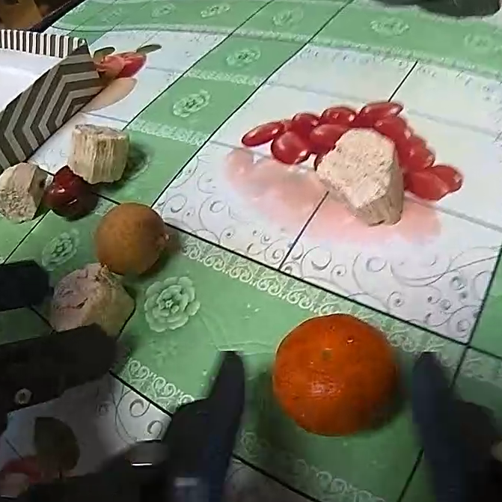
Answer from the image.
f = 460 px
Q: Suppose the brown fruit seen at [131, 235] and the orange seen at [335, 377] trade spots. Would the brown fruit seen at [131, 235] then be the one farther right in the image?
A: yes
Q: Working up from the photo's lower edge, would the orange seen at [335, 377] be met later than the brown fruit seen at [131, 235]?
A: no
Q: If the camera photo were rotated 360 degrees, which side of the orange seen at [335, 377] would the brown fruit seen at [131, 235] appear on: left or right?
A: left
